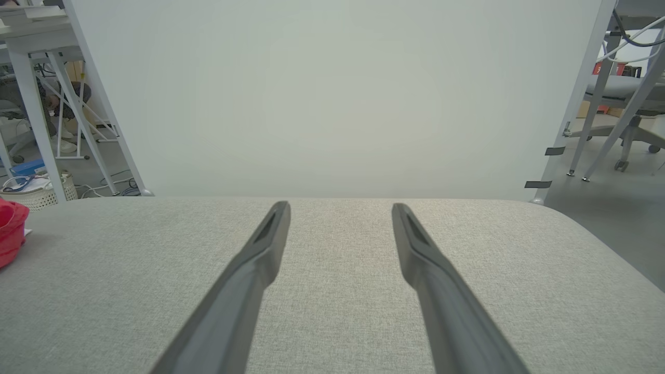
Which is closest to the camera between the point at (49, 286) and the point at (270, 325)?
point at (270, 325)
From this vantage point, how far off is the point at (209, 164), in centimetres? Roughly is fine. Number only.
75
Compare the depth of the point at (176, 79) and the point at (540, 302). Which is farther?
point at (176, 79)
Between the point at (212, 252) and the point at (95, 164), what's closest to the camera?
point at (212, 252)
